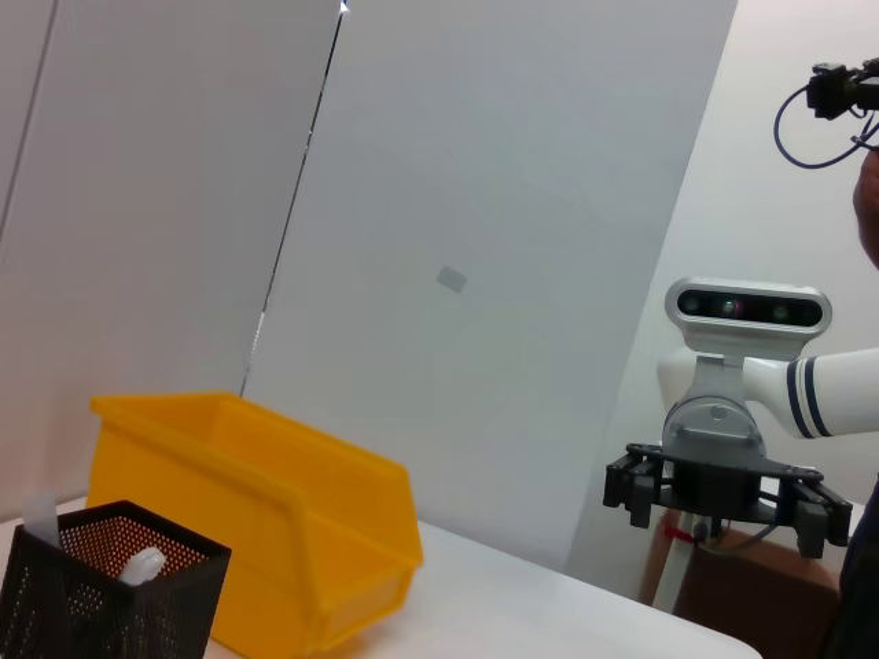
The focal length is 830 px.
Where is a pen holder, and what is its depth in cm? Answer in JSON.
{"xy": [103, 582], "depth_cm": 36.1}
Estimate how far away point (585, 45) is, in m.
0.887
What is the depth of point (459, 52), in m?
0.915
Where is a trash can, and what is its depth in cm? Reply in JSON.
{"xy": [274, 522], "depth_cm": 52.1}
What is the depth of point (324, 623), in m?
0.516
